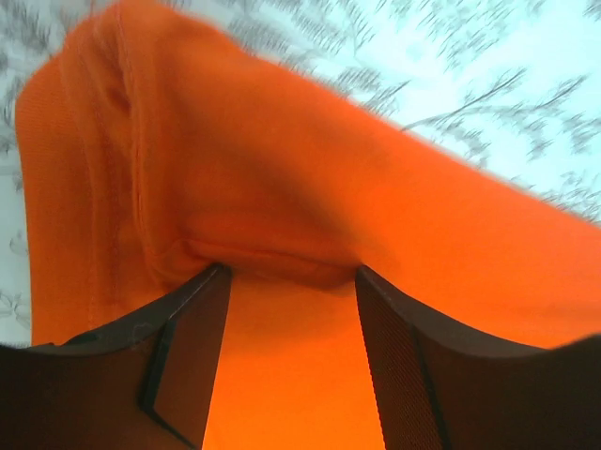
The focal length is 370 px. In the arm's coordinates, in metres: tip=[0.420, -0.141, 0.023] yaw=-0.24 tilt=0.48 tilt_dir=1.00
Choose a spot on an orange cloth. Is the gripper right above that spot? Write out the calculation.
Orange cloth: at (178, 154)
Spot straight below the gripper: (288, 267)
Offset right in the picture ≈ -0.038 m
Offset up in the picture ≈ 0.049 m
Picture right, in the arm's axes = (cos(yaw), sin(yaw)) = (cos(-0.24), sin(-0.24)) = (0.971, -0.238)
Picture up, in the arm's axes = (-sin(yaw), cos(yaw)) = (0.238, 0.971)
Move = offset right × picture right + offset up × picture up = -0.038 × (0.971, -0.238) + 0.049 × (0.238, 0.971) = (-0.025, 0.057) m
Goal = tip + move = (0.420, -0.141) + (-0.025, 0.057) = (0.395, -0.084) m
Length of the move = √((-0.025)² + 0.057²) = 0.062 m
Lined up (within 0.02 m)? 0.062 ≥ 0.02, so no
